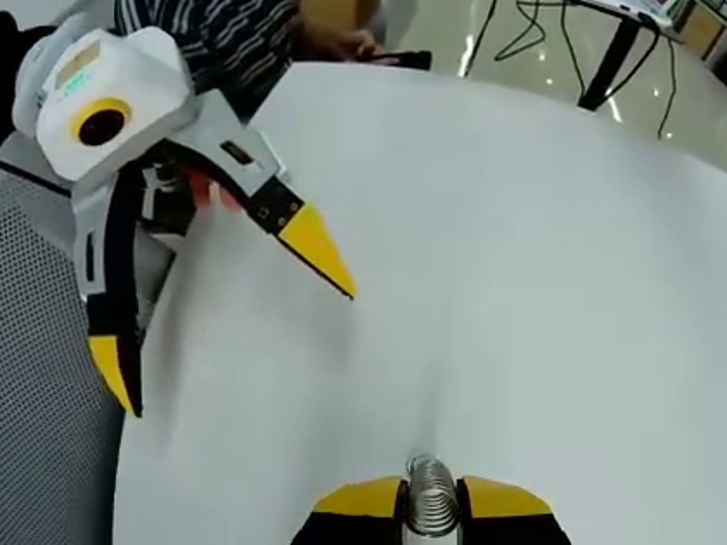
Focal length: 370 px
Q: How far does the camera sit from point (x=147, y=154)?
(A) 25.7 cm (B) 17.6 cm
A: (B)
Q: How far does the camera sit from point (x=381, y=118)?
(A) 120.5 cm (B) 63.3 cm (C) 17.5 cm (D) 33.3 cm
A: (D)
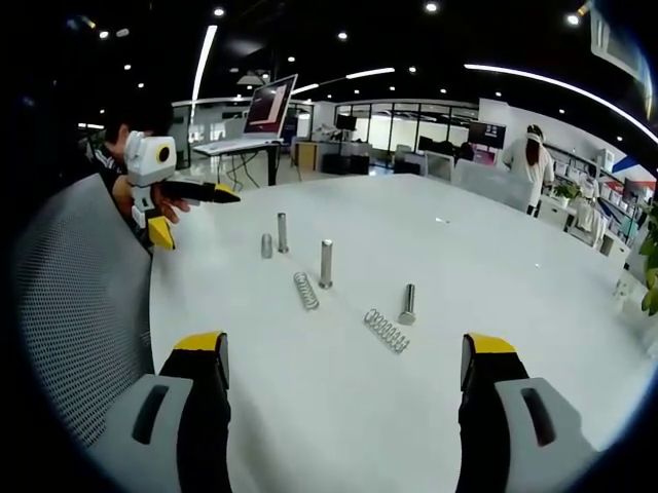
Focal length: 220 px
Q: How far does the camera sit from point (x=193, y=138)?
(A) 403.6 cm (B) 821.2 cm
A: (A)
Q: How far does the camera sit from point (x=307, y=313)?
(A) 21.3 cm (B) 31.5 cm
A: (A)
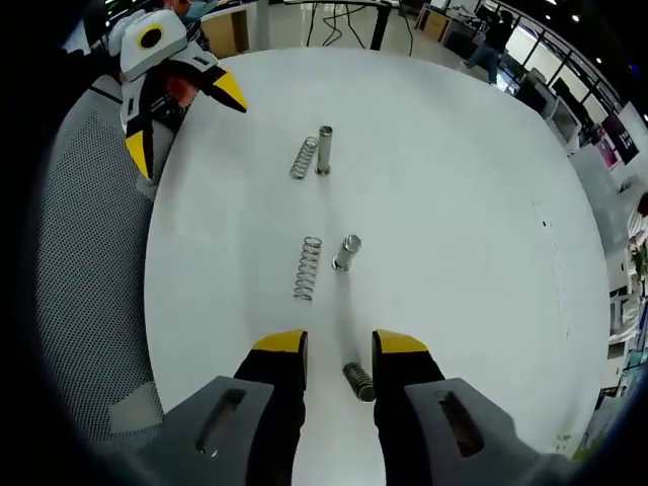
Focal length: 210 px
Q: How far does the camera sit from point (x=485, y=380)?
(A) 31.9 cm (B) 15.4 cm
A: (B)
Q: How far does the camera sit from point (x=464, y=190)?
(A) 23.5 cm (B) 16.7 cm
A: (A)
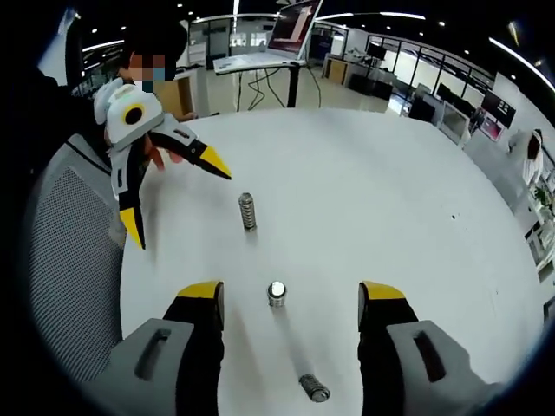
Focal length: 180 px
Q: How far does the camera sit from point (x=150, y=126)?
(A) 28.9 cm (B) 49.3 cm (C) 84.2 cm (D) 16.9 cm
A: (D)
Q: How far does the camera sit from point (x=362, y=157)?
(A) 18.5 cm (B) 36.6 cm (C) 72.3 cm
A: (B)
